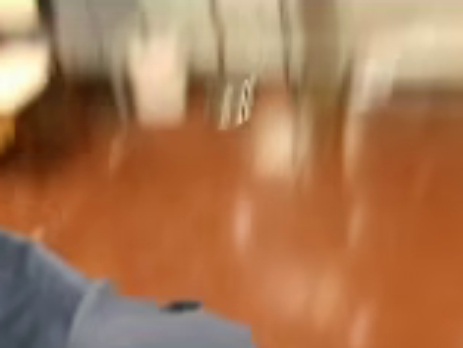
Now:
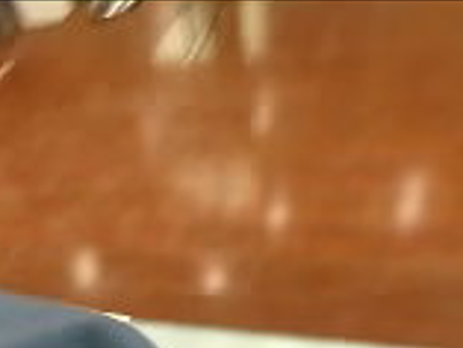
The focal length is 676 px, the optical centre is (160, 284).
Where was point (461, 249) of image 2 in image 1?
out of view
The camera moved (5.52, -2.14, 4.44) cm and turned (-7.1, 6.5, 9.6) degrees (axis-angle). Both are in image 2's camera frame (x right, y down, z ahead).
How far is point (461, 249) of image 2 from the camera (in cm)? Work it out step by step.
Same point in image 1: out of view, so can't triangulate
Estimated depth ≈ 81.7 cm
